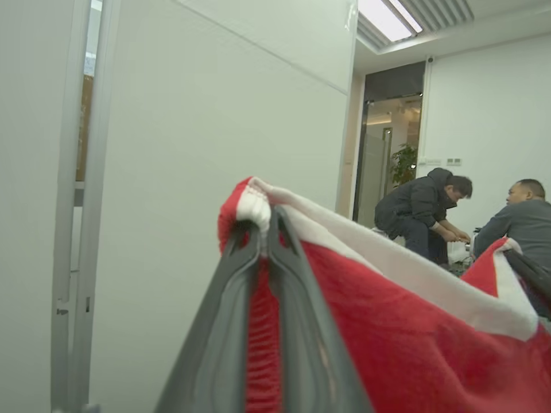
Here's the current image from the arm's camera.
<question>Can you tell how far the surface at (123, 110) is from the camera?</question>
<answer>Depth: 632 mm.</answer>
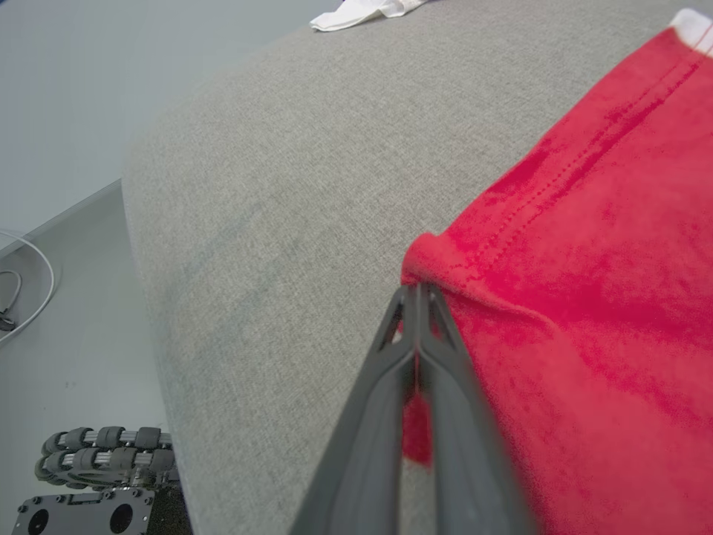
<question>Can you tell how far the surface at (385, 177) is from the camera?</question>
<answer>Depth: 199 mm.</answer>
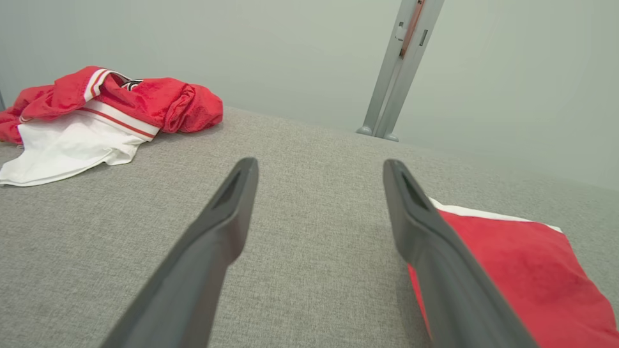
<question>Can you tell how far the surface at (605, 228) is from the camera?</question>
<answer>Depth: 388 mm.</answer>
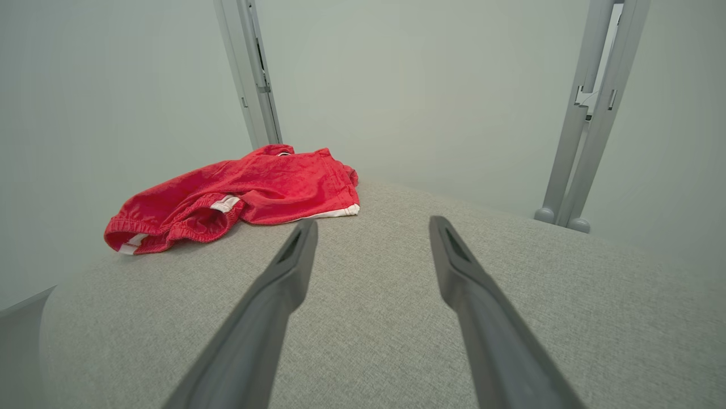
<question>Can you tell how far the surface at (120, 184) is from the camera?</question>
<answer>Depth: 826 mm.</answer>
